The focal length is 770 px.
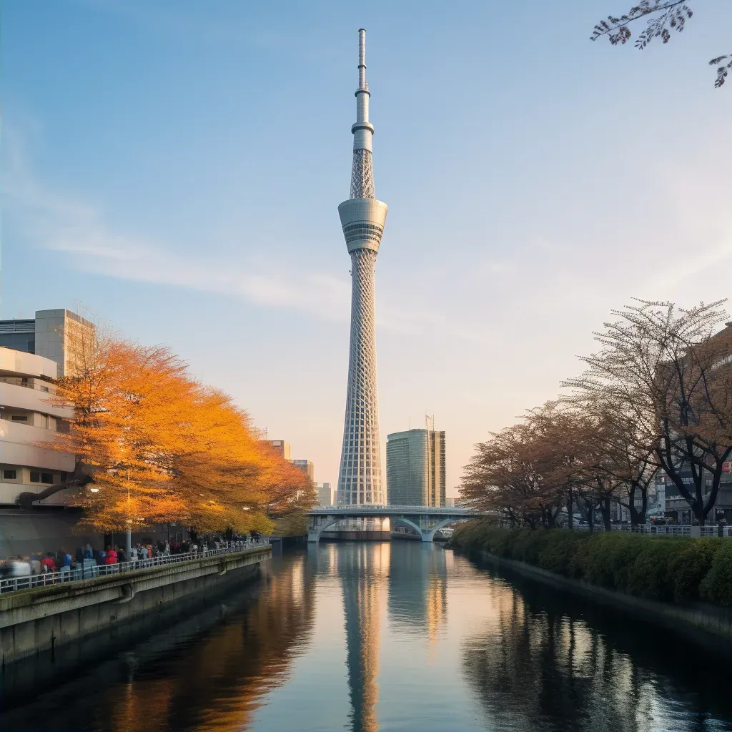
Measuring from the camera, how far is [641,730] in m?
23.5

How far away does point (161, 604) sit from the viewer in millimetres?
51312

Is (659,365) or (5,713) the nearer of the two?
(5,713)

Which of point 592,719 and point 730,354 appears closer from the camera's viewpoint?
point 592,719

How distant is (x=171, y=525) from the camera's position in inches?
3098

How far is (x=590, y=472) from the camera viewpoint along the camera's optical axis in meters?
60.9

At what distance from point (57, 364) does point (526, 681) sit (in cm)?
4381

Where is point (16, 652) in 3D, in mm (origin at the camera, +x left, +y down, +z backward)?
(14042, 11513, -31047)

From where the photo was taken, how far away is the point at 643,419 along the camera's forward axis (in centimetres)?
5100

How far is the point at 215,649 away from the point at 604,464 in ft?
113

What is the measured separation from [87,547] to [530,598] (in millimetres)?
32643

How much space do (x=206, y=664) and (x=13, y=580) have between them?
8951mm

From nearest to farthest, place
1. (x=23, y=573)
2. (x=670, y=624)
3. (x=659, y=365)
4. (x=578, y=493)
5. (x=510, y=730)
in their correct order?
(x=510, y=730)
(x=23, y=573)
(x=670, y=624)
(x=659, y=365)
(x=578, y=493)

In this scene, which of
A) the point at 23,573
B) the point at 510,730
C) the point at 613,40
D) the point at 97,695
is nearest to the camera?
the point at 613,40

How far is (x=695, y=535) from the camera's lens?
4675 cm

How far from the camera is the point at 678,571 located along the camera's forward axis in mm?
39719

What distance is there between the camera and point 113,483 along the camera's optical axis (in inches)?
1950

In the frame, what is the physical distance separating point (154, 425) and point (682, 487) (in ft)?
114

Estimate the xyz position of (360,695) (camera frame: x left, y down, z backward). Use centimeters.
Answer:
(20, 1208, -2827)

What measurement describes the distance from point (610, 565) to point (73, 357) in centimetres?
4362

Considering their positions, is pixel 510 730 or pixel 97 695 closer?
pixel 510 730

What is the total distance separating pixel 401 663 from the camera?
34.3 m

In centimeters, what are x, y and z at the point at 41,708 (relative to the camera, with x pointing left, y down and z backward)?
(1091, 1151, -2598)
